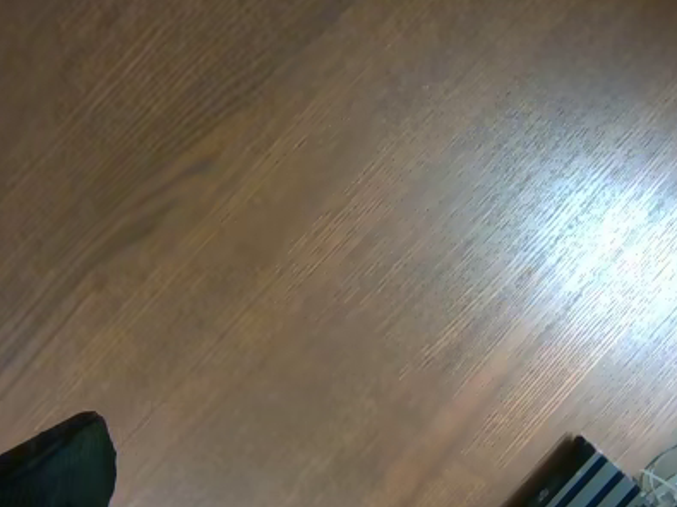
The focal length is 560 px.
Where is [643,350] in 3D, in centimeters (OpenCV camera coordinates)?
(22.4, 7.1, 39.2)

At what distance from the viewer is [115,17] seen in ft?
1.020

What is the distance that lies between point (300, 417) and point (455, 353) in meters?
0.111

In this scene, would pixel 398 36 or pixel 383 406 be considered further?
pixel 383 406

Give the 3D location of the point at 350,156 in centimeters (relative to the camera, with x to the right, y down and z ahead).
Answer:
(0.8, -5.9, 34.0)

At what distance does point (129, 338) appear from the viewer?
1.145 feet

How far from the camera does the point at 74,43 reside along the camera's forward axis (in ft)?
1.022

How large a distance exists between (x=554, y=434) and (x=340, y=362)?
171 millimetres

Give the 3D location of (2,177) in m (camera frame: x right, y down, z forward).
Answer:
(-0.187, -0.043, 0.322)

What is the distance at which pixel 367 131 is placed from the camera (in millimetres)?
338

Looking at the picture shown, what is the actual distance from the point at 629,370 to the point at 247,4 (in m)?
0.359

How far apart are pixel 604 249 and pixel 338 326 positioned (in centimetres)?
19.1

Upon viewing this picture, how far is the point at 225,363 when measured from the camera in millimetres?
359

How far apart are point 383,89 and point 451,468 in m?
0.265

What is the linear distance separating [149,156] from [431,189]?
0.170m

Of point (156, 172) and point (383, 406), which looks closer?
point (156, 172)

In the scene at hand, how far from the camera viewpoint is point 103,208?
331mm

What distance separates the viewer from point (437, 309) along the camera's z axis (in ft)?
1.206

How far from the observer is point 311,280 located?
354mm

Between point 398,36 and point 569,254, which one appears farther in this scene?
point 569,254

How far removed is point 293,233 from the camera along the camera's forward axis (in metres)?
0.347
